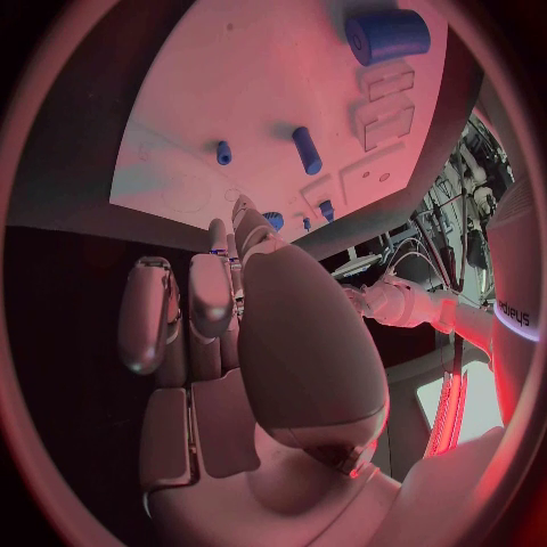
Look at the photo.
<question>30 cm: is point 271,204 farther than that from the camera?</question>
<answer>no</answer>
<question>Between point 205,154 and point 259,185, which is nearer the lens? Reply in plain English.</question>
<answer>Between point 259,185 and point 205,154, the one closer to the camera is point 205,154.</answer>
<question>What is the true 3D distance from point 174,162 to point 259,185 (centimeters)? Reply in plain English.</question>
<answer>Going straight from point 174,162 to point 259,185 covers 11.0 cm.</answer>
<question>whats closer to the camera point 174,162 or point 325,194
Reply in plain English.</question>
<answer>Of the two, point 174,162 and point 325,194, the one nearest the camera is point 174,162.</answer>
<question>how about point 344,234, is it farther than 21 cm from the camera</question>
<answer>yes</answer>
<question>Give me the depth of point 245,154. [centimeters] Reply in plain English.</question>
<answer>Point 245,154 has a depth from the camera of 14.7 cm.</answer>
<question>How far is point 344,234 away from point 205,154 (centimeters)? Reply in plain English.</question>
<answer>Taking depth into account, point 344,234 and point 205,154 are 47.8 cm apart.</answer>
